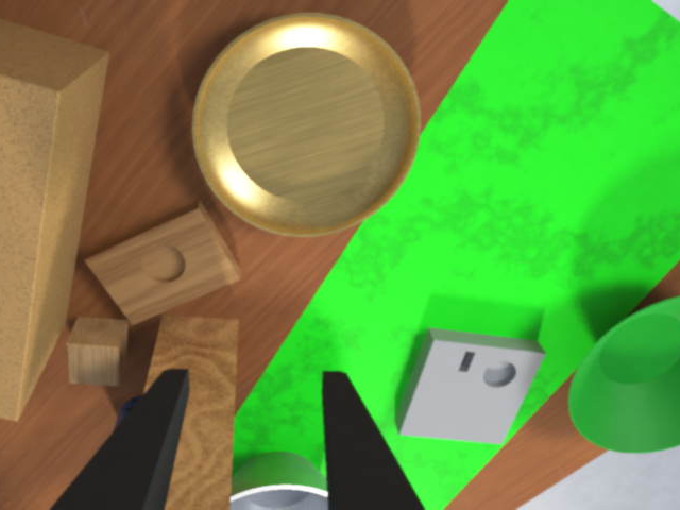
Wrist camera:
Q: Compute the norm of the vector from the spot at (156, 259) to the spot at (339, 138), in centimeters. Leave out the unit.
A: 14.2
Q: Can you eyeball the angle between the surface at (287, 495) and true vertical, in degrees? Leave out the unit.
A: 90
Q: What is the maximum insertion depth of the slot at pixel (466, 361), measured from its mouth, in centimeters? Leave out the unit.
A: 0.9
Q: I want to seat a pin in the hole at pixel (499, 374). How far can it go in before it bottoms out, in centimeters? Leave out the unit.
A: 0.6
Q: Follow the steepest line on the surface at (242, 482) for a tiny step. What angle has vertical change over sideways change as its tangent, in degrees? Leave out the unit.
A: 64
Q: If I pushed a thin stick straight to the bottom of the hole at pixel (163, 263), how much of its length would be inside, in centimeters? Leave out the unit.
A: 0.5
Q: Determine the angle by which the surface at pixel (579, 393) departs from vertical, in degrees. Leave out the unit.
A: 48
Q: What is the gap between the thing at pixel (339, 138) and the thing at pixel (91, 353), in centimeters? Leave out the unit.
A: 11.9
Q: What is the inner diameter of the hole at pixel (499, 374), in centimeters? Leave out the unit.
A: 2.5
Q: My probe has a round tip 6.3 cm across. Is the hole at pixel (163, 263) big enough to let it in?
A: No.
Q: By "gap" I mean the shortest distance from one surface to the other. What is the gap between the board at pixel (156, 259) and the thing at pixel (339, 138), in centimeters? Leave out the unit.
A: 1.7
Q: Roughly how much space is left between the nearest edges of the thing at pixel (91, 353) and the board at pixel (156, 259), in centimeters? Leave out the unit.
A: 0.7
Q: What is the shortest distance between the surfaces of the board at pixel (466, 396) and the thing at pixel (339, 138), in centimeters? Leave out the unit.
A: 11.3
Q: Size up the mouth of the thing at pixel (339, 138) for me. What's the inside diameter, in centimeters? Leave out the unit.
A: 12.9
